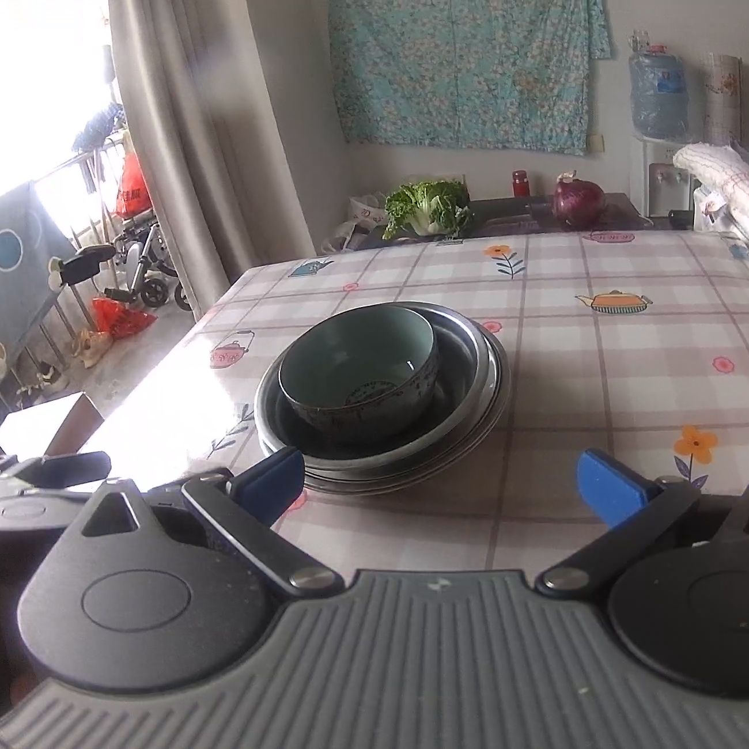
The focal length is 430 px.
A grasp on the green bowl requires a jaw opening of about 108 mm.
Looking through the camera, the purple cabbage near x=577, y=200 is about 670 mm away.
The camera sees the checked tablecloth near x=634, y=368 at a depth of 338 mm.
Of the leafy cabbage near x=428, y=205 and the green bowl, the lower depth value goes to the green bowl.
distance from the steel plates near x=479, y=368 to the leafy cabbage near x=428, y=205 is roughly 537 mm
